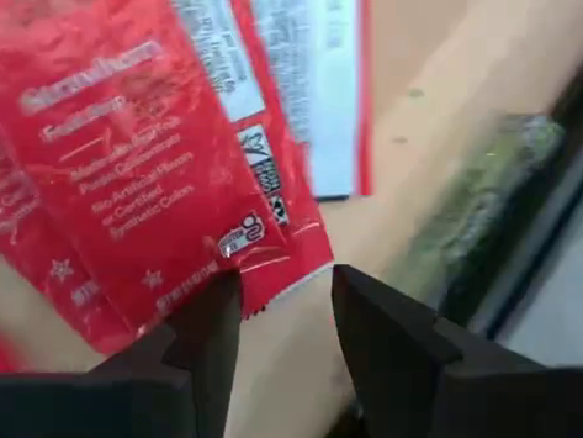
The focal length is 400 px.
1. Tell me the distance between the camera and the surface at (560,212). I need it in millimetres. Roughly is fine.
about 154 mm
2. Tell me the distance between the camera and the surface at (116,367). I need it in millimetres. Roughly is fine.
about 55 mm
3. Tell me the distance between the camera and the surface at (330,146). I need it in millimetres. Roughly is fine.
about 107 mm
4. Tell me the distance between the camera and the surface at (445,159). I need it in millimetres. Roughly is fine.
about 133 mm
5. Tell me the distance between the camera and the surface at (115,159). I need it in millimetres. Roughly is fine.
about 74 mm
